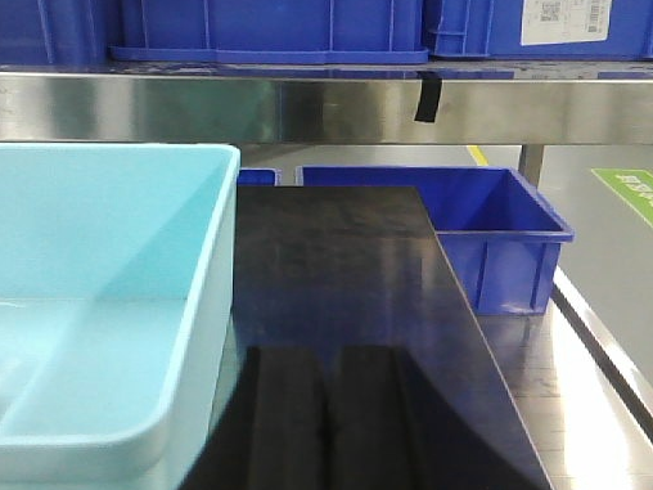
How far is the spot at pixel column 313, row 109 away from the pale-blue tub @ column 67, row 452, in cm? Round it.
My estimate is 43 centimeters.
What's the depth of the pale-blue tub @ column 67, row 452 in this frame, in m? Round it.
Its depth is about 0.16 meters.
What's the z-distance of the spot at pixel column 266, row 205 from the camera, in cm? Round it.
About 56 centimeters.
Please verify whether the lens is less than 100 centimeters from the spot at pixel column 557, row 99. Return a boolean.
true
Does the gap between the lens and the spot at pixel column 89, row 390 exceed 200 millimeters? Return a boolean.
true
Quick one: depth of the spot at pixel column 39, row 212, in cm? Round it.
It's about 38 centimeters away.
